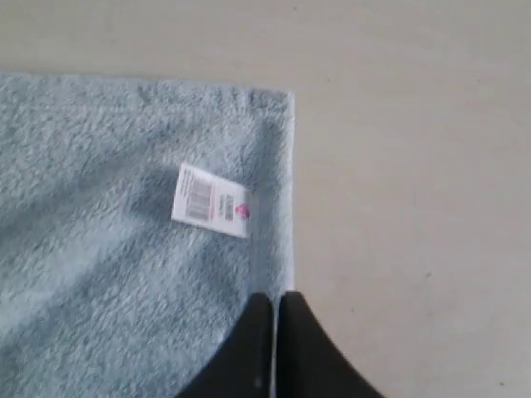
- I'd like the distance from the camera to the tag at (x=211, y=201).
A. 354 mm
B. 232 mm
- B. 232 mm
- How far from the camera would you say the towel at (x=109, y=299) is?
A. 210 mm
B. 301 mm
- A. 210 mm
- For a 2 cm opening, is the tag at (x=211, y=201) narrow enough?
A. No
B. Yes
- A. No
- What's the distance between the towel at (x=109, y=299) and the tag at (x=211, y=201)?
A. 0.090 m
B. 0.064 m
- B. 0.064 m
